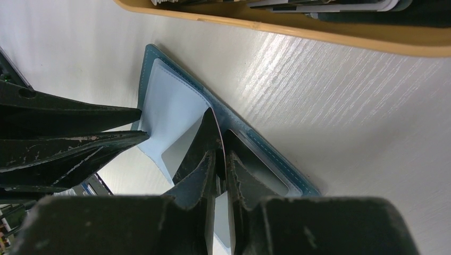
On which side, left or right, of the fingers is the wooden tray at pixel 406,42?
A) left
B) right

B) right

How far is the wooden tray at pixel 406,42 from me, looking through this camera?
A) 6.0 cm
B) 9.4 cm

A) 6.0 cm

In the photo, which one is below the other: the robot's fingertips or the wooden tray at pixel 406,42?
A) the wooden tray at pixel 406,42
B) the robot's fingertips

B) the robot's fingertips

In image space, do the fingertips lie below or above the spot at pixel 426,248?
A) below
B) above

B) above

